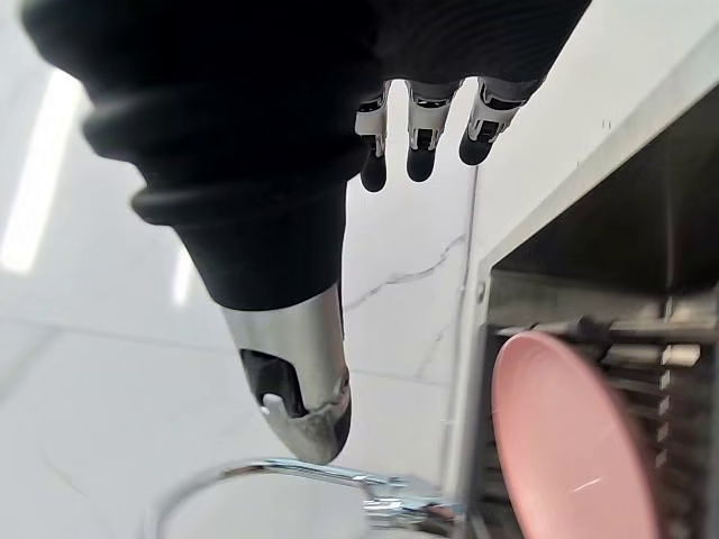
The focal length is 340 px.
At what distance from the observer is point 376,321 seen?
1.631ft

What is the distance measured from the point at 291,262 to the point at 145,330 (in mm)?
477

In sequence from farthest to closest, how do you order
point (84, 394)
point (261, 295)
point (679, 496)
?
1. point (84, 394)
2. point (679, 496)
3. point (261, 295)

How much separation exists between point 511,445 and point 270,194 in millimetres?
334

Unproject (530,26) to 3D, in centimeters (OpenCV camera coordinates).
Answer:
(3.6, -5.2, 6.8)

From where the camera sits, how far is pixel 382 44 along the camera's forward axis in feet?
0.206

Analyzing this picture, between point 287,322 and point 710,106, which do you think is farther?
point 710,106

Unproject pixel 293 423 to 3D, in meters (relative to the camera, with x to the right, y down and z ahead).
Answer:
(-0.013, 0.032, 0.078)

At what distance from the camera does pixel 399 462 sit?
451 millimetres

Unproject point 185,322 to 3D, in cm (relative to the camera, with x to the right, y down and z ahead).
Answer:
(-22.2, 5.3, 45.8)

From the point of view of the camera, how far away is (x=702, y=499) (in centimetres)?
15.4

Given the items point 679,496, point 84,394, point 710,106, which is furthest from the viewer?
point 84,394

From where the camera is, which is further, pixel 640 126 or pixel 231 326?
pixel 640 126

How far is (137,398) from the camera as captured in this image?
1.419ft

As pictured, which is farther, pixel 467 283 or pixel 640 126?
pixel 467 283

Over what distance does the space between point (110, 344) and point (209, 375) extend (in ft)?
0.446

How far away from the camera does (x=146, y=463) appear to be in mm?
418

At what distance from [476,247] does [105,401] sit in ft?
1.756

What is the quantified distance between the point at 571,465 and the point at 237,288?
0.881ft

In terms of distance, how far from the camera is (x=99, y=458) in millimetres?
416

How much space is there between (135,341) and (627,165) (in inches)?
20.51

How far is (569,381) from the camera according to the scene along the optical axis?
0.713ft

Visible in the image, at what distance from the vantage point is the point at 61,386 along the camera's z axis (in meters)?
0.432
